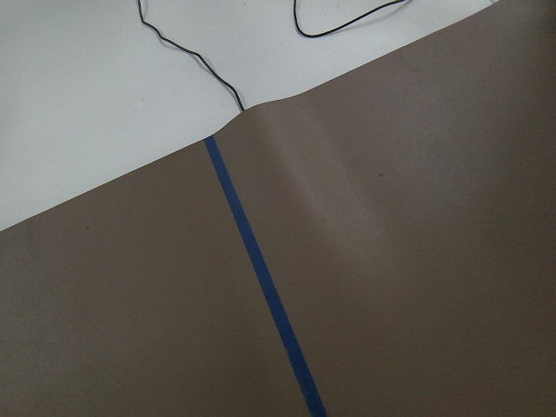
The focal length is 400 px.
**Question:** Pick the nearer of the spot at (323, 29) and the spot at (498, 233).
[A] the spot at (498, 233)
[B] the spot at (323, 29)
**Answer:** A

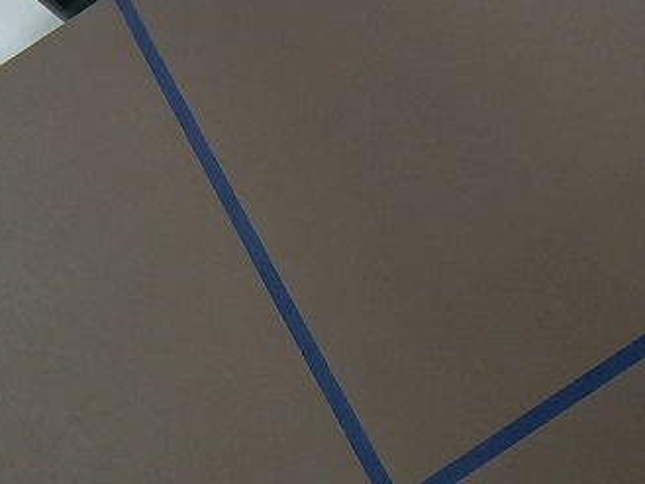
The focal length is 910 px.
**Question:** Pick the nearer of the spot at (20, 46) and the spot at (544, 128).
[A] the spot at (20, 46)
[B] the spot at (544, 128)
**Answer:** B

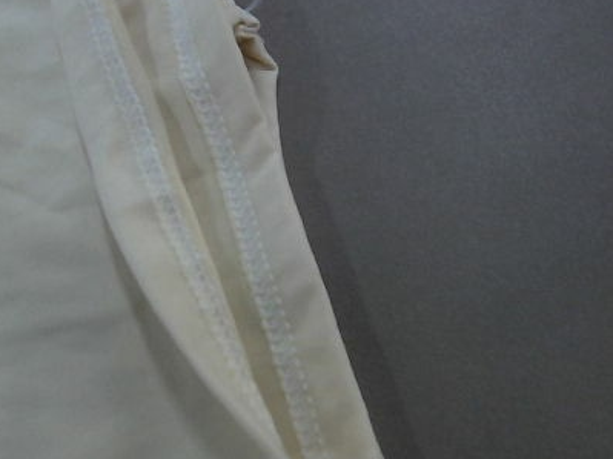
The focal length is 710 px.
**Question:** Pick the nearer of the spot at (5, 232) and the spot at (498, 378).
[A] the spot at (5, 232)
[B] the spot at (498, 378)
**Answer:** B

